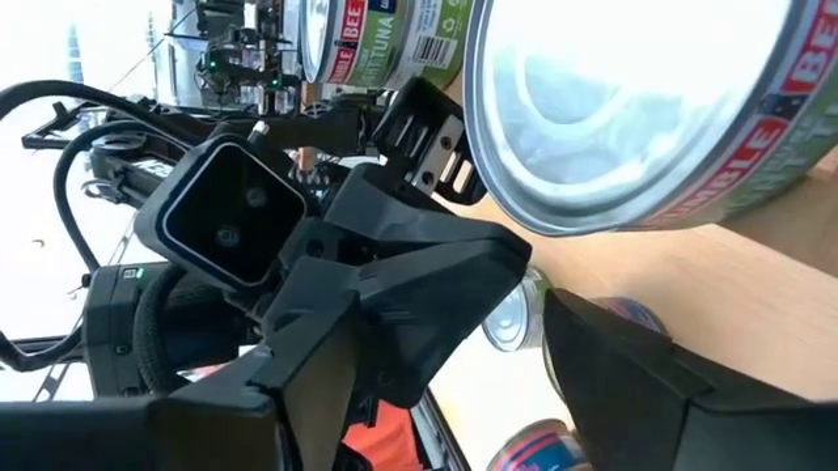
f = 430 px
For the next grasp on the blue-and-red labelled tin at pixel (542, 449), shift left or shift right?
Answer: right
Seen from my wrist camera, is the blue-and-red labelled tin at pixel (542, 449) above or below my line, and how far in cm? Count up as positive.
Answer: -21.0
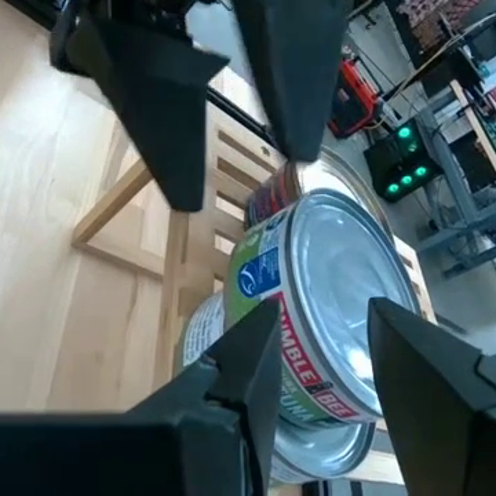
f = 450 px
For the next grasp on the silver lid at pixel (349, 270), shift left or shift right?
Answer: right
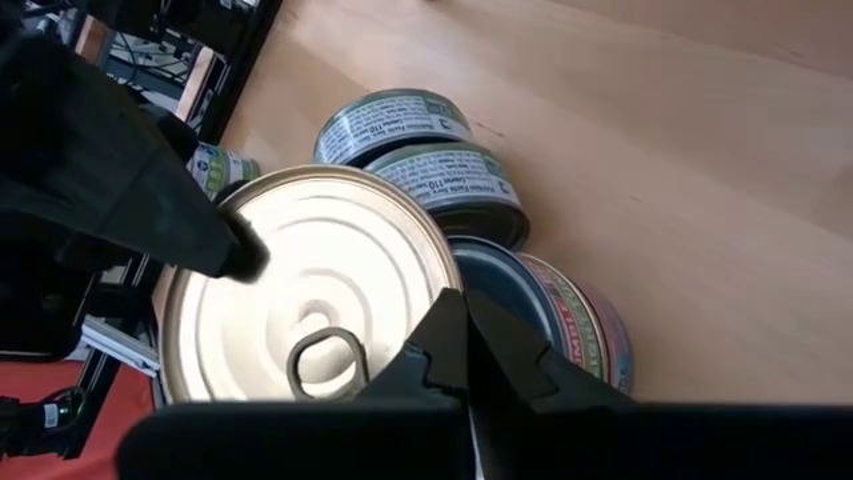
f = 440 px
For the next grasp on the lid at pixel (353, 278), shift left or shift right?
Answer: left
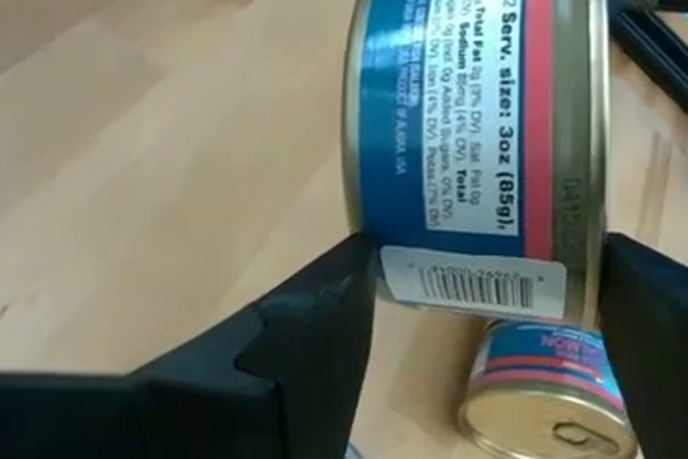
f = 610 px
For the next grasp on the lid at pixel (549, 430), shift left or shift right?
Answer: right
